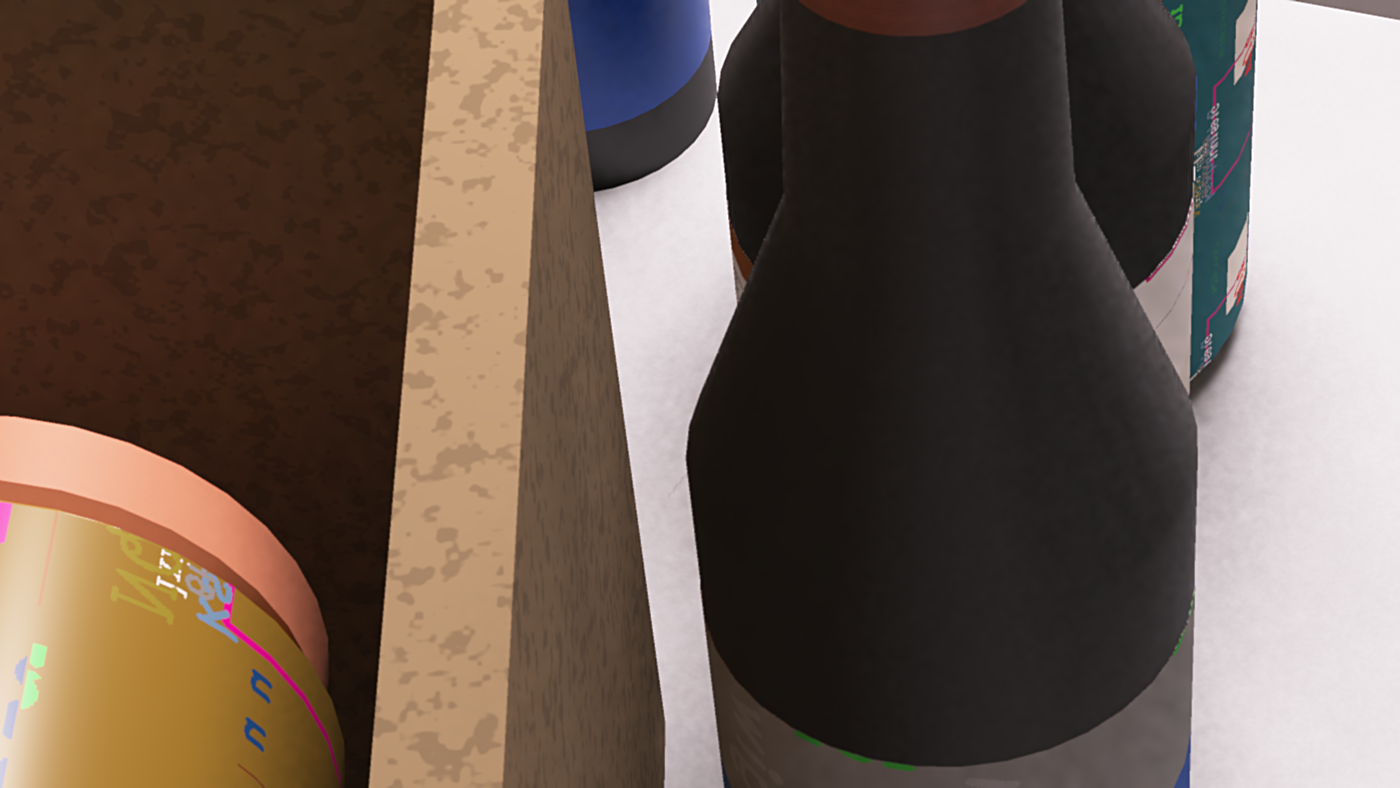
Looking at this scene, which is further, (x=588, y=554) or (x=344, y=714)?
(x=344, y=714)

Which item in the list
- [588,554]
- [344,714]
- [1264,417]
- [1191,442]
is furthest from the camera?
[1264,417]

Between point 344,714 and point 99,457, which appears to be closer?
point 99,457

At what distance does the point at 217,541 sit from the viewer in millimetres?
460

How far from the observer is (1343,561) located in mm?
600

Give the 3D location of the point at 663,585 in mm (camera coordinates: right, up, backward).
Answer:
(-6, -31, -608)

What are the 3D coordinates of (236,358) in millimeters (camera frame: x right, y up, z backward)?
(-63, 5, -509)

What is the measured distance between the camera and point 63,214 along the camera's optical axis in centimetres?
49.0

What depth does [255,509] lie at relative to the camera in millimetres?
532

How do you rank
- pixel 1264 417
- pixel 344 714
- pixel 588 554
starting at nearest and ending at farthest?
pixel 588 554, pixel 344 714, pixel 1264 417

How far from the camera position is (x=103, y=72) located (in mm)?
472

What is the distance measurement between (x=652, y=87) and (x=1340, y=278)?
12.5cm

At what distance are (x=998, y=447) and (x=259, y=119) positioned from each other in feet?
0.397

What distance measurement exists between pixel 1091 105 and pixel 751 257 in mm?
54

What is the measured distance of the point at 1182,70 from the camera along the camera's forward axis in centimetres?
49.7

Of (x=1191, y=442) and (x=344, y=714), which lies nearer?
(x=1191, y=442)

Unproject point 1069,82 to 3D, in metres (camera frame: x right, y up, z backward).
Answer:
(0.047, 0.040, -0.478)

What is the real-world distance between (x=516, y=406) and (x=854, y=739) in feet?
0.205

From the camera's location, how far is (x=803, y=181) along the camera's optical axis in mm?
396

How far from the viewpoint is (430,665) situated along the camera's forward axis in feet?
1.240

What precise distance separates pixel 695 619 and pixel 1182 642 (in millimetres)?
168

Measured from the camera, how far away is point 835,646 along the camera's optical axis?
422mm

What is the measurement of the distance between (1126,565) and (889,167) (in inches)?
2.44
